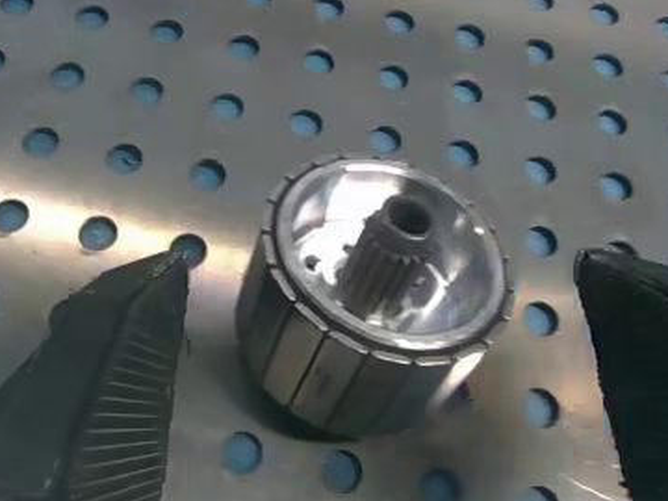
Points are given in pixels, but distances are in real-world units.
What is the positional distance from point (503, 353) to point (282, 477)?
0.042 metres

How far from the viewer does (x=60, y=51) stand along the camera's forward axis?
0.141 meters

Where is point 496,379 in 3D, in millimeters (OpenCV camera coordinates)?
(26, 21, 124)

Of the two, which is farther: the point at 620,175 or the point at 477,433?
the point at 620,175

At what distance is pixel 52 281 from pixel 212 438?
0.037 metres

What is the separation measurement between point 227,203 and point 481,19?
79 mm

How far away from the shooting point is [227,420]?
0.113 metres

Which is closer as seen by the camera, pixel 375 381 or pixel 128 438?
pixel 128 438

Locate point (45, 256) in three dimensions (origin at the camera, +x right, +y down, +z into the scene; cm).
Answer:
(-4.8, 0.1, 12.1)

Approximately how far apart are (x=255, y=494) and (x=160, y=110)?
73 mm

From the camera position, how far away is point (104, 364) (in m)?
0.071

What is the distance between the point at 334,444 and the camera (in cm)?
11.5

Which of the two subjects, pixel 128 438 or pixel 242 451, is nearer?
pixel 128 438

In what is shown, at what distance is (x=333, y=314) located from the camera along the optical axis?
9.1cm

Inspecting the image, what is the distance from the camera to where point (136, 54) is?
144 millimetres

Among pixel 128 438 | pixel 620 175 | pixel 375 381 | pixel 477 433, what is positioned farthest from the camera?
pixel 620 175

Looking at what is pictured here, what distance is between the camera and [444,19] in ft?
0.546

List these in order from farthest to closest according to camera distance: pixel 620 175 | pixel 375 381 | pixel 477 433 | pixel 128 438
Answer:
pixel 620 175 > pixel 477 433 > pixel 375 381 > pixel 128 438

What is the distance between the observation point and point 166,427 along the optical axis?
8.9cm

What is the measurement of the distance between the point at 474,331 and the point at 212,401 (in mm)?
44

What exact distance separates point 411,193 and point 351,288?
19mm

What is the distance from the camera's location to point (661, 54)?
175 millimetres

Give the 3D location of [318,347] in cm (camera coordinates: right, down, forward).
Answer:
(-0.2, 1.2, 9.4)
